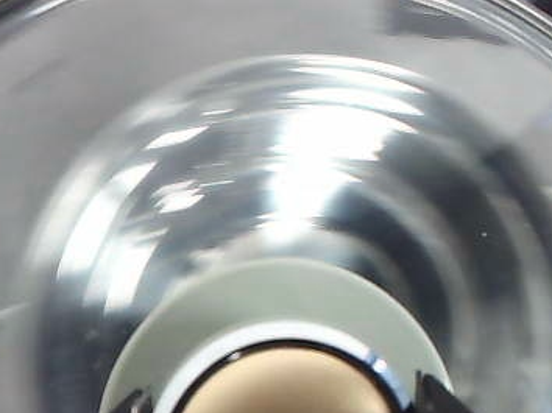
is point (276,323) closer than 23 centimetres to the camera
yes

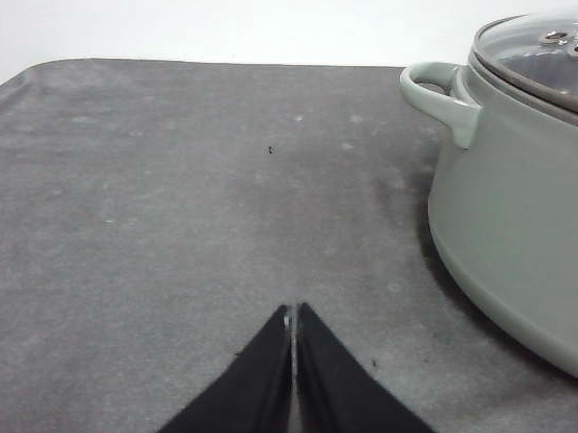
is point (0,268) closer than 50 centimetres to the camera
yes

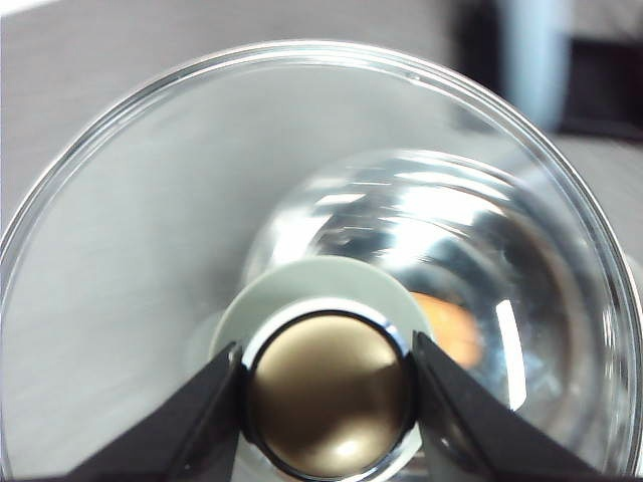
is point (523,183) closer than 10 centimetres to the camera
no

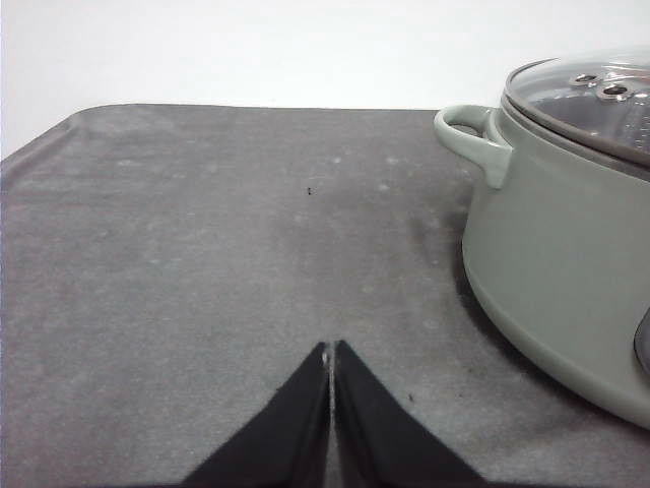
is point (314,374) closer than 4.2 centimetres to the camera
no

